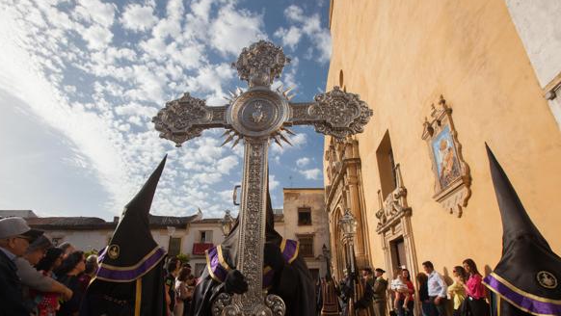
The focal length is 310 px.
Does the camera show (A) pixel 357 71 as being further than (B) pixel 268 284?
Yes

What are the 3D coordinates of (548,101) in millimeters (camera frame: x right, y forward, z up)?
(3199, 3785, 672)

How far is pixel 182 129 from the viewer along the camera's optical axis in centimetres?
326

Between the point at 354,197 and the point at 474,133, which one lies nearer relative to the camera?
the point at 474,133

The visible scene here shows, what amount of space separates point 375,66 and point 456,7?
19.1ft

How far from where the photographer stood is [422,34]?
25.1ft

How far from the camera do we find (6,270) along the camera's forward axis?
235 cm

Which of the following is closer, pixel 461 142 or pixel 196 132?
pixel 196 132

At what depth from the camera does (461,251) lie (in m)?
6.14

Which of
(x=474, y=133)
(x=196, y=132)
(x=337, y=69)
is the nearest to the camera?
(x=196, y=132)

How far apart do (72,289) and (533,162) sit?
575cm

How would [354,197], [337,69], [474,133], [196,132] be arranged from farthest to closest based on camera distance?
[337,69] → [354,197] → [474,133] → [196,132]

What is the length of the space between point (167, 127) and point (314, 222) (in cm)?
2447

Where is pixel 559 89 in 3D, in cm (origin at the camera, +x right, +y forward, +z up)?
(316, 360, 78)

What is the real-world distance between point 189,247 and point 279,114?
85.2ft

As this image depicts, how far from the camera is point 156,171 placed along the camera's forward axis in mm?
2806

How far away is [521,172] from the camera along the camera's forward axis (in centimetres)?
429

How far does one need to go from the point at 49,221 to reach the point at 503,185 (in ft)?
117

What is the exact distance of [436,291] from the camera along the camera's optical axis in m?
6.32

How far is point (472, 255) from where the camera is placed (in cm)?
571

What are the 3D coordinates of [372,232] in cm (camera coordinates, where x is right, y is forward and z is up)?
(373, 1270, -304)

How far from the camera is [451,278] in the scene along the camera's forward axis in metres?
6.62

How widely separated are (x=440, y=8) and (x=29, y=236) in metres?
7.94
